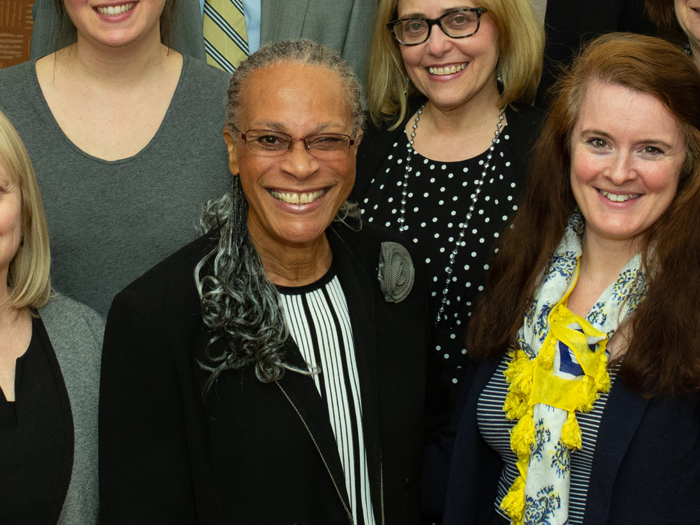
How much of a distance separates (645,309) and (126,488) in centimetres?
64

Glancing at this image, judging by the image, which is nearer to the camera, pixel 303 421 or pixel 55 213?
pixel 303 421

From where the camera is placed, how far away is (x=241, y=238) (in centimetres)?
167

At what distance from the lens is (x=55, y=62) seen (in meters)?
2.05

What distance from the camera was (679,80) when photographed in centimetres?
175

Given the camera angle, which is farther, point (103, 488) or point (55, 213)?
point (55, 213)

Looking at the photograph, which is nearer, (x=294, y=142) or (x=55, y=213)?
(x=294, y=142)

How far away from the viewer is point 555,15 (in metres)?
2.73

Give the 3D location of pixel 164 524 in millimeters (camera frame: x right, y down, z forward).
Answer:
(-210, 295, 1596)

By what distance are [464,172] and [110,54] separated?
1.79ft

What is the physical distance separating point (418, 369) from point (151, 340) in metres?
0.36

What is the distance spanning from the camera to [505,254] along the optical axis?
188cm

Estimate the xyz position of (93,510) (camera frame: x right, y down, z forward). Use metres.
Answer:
(-0.32, 0.30, 1.73)

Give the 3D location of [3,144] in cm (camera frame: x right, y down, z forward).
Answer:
(-43, -15, 172)

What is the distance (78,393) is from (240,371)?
9.4 inches

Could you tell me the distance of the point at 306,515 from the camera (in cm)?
163

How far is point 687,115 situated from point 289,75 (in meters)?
0.49

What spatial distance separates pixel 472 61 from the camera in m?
2.08

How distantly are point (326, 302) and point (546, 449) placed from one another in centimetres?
32

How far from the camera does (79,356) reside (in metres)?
1.75

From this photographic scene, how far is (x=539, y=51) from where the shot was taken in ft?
7.04
